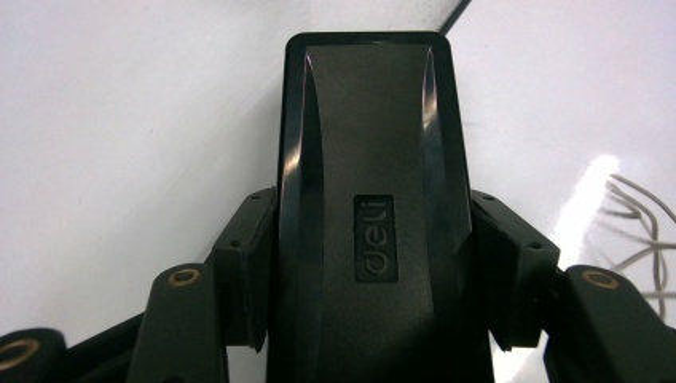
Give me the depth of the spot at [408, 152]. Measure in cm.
8.4cm.
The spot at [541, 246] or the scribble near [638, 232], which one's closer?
The spot at [541, 246].
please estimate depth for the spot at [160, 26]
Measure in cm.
15.0cm.
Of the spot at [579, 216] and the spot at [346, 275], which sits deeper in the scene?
The spot at [579, 216].
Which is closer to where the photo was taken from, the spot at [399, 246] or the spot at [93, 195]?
The spot at [399, 246].
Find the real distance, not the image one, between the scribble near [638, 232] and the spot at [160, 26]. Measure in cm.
19.8cm.
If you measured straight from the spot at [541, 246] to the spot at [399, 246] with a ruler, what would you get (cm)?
2.7cm.
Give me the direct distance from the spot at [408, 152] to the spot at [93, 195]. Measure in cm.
11.6cm.
